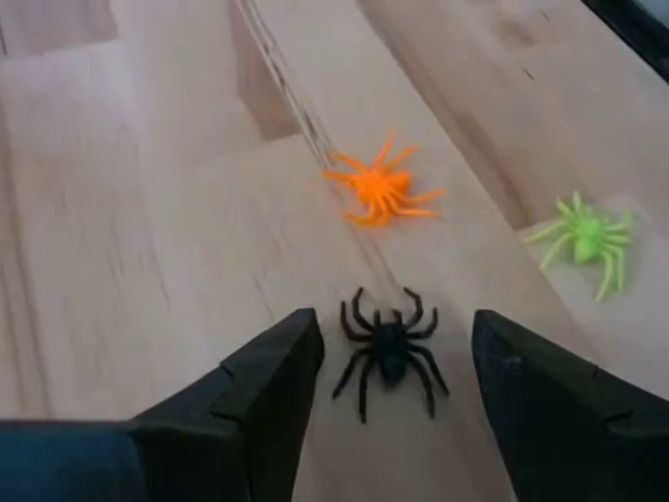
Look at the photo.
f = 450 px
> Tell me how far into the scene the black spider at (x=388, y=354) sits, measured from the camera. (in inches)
4.3 inches from the camera.
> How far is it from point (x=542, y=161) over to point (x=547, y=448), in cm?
Roughly 9.9 centimeters in a straight line.
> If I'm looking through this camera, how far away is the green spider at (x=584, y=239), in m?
I'd estimate 0.128 meters.
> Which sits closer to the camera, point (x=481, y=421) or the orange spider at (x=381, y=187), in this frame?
Should be point (x=481, y=421).
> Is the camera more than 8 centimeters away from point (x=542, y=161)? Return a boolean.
True
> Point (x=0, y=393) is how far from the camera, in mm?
The depth is 102 millimeters.
